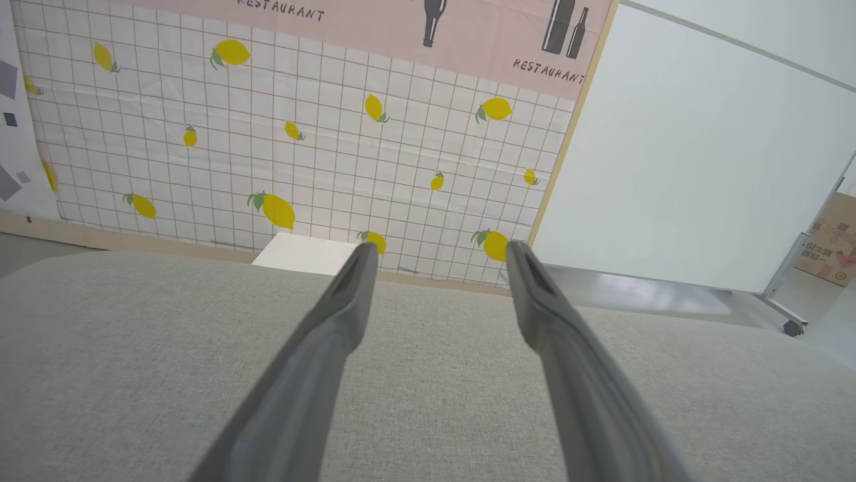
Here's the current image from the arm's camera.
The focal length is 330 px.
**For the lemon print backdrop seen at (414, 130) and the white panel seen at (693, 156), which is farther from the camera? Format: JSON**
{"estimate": "white panel"}

